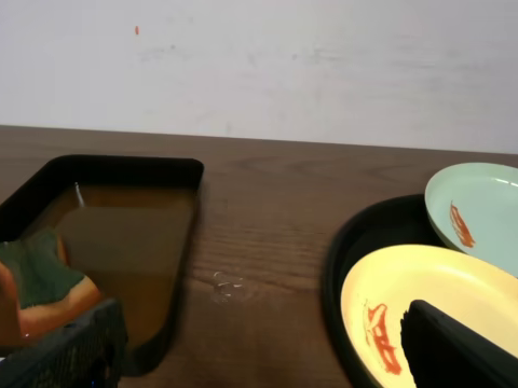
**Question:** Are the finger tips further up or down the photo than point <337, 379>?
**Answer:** up

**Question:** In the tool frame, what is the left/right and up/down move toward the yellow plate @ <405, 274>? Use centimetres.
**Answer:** right: 13.4 centimetres, down: 14.4 centimetres

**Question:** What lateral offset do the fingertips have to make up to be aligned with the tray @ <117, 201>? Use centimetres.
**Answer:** left: 17.8 centimetres

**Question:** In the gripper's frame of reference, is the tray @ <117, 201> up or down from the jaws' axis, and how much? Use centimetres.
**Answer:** down: 12.0 centimetres

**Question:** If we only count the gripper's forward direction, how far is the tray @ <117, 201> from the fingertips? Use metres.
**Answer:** 0.303 metres

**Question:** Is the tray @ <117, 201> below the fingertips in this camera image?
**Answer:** no

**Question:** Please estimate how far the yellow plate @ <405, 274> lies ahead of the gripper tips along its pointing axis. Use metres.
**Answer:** 0.197 metres

